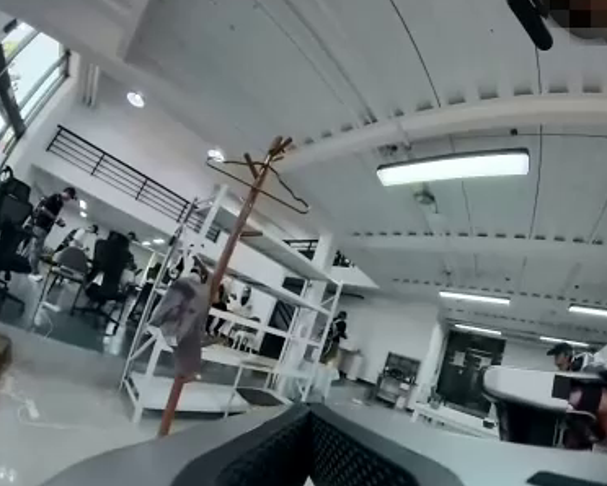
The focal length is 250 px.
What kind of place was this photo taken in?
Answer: It is a large indoor workspace with a high white ceiling and an upper level behind a railing.
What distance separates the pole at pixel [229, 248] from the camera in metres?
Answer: approx. 0.78 m
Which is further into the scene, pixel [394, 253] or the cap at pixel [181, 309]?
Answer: pixel [394, 253]
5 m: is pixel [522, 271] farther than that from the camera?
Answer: no
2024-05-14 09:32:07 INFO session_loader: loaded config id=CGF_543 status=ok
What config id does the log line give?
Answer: The config id is CGF_543.
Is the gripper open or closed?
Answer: It can't be clearly told from this view.
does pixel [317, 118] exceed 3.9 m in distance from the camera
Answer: no
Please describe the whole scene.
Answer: The view is tilted and shows a bright room with a wooden coat stand in front of white metal shelving. Several people and dark office chairs are on the left, and another person in a dark cap is on the right. Long light fixtures hang from the white ceiling.
